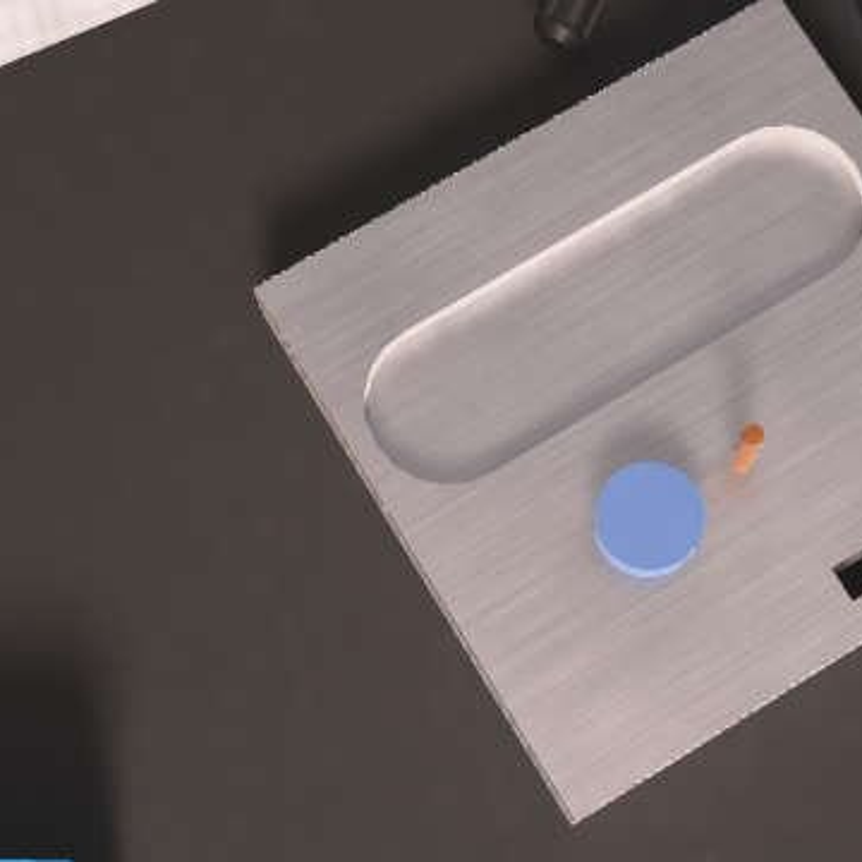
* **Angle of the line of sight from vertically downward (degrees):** 14
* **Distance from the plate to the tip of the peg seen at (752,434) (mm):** 31
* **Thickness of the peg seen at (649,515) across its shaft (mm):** 27
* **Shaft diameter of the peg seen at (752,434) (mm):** 6
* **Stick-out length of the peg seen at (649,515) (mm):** 11
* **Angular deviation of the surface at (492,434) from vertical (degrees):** 90
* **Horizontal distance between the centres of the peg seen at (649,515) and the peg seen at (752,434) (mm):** 29
